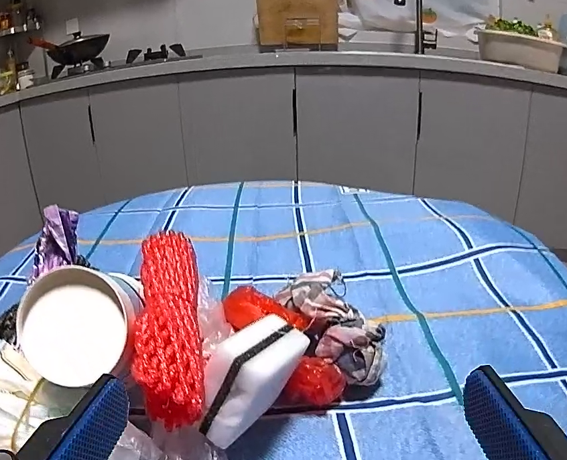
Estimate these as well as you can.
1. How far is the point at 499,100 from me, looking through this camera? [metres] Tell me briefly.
The point at 499,100 appears at a camera distance of 1.253 m.
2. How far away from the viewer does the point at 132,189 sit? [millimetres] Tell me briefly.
The distance between the lens and the point at 132,189 is 1619 mm.
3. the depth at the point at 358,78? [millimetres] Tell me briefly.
The point at 358,78 is at a depth of 1312 mm.
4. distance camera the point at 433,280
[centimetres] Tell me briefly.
The point at 433,280 sits 34.6 cm from the camera.
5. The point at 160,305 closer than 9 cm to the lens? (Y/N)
N.
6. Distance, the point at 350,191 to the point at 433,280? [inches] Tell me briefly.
As the crow flies, the point at 350,191 to the point at 433,280 is 8.8 in.
